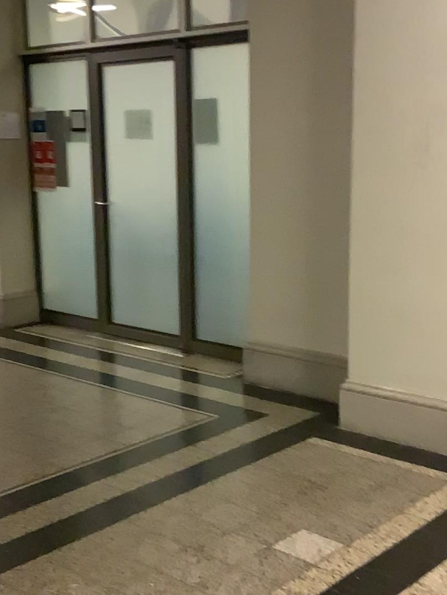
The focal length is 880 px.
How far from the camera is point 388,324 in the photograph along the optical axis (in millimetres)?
4425

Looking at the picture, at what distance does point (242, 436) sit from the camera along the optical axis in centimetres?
447

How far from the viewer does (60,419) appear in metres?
4.72

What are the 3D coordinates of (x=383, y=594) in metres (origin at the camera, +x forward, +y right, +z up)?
(2.95, 0.54, -0.99)

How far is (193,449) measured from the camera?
430cm

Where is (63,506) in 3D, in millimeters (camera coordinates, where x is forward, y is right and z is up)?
(3632, -657, -864)

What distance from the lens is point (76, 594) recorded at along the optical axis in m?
2.94

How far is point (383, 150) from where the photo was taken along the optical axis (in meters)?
4.29

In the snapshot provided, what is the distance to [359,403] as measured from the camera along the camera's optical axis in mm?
4548

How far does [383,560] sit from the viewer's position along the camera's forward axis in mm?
3190

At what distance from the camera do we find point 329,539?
11.0ft

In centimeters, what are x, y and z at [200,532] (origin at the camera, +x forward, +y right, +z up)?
(342, -9, -91)
